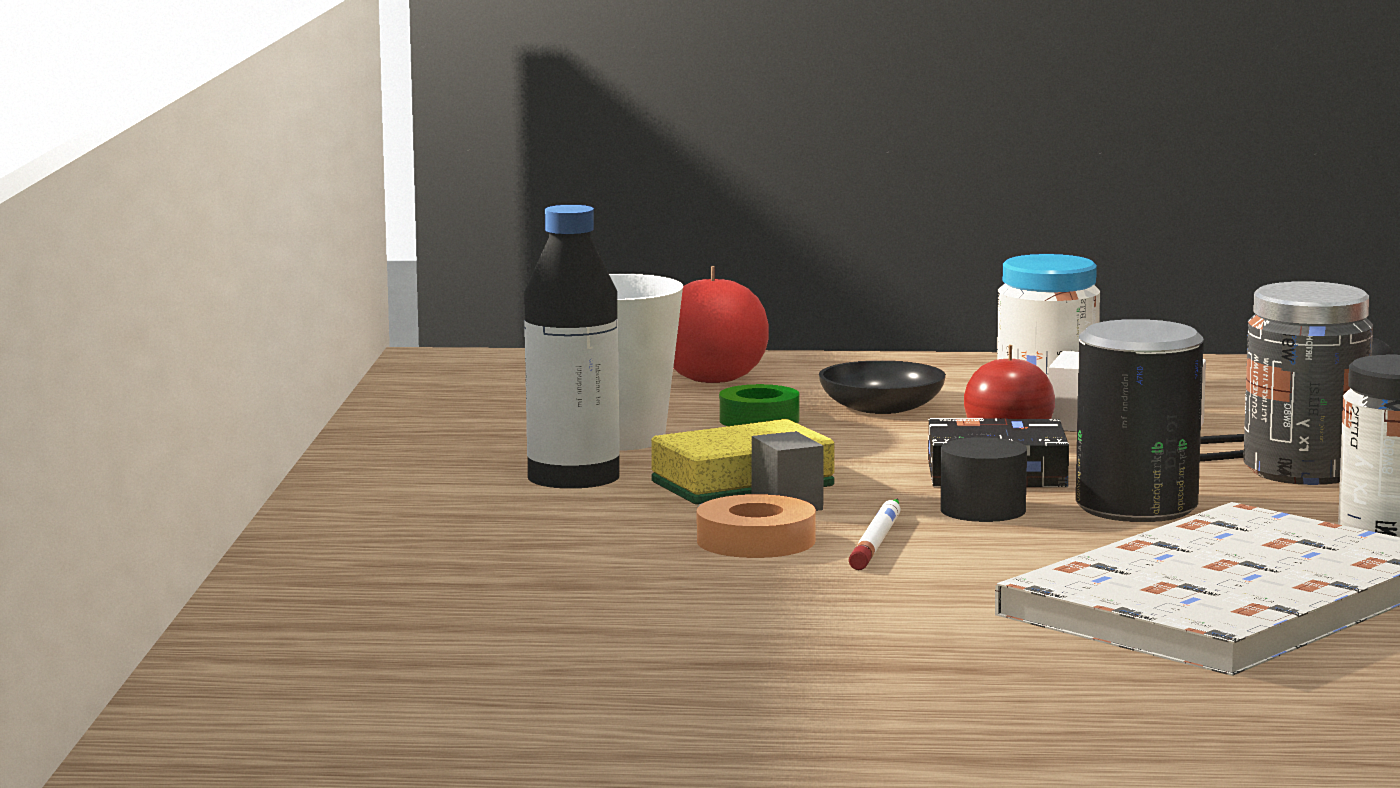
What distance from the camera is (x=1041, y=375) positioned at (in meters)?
2.029

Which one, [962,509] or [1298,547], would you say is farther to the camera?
[962,509]

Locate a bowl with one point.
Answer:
(882, 385)

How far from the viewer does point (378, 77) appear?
2.297 meters

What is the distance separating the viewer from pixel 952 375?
7.345 feet

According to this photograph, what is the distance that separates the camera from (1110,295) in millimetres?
2566

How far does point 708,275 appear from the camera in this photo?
2586mm

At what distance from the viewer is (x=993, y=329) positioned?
258.0cm

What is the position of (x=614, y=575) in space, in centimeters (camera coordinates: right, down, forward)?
(-4.8, 10.3, 175.7)

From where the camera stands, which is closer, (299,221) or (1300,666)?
(1300,666)

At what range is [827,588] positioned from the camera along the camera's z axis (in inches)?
68.08

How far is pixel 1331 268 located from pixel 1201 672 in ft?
3.380

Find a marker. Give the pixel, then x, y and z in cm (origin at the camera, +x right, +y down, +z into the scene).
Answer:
(874, 535), at (10.1, 8.2, 179.5)

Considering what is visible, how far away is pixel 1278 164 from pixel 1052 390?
0.582m

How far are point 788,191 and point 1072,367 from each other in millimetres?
552

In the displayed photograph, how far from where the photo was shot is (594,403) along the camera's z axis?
1.932 metres

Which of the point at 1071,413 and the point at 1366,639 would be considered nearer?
the point at 1366,639

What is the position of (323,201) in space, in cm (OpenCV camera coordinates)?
(-25.4, -13.0, 209.1)

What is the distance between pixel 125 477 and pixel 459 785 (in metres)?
0.270
